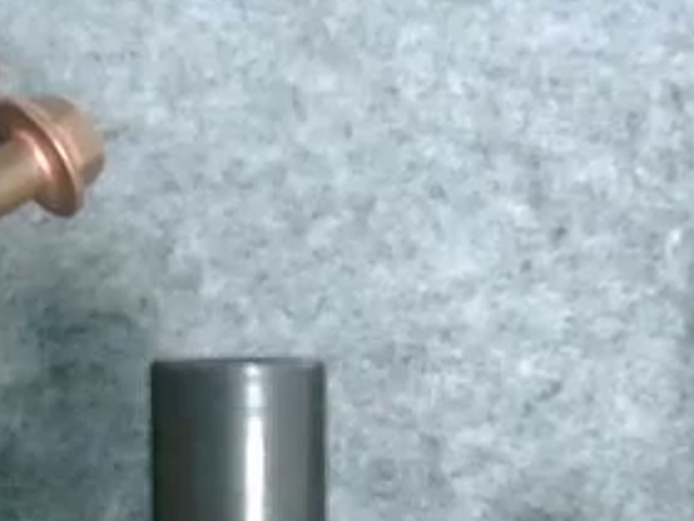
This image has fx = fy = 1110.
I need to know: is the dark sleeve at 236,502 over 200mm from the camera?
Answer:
No.
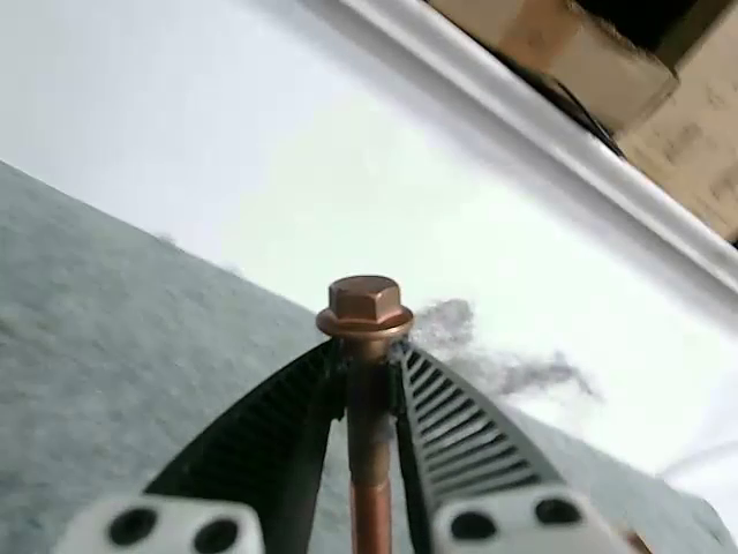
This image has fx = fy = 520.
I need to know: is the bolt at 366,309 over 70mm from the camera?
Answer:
Yes.
